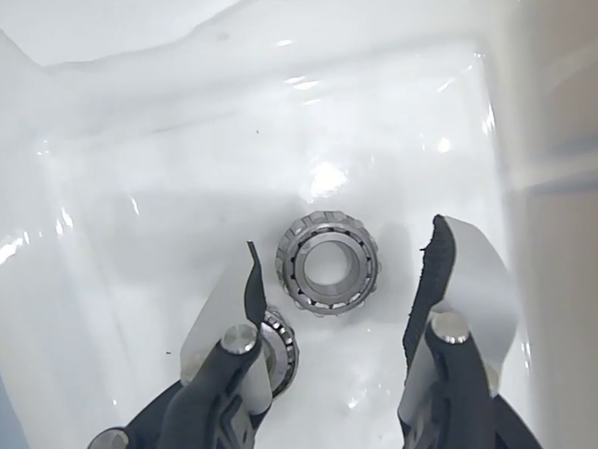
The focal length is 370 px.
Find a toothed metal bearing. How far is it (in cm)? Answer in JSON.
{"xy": [330, 290], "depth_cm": 13.4}
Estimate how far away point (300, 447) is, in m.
0.149
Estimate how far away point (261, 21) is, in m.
0.128
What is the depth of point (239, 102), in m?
0.130
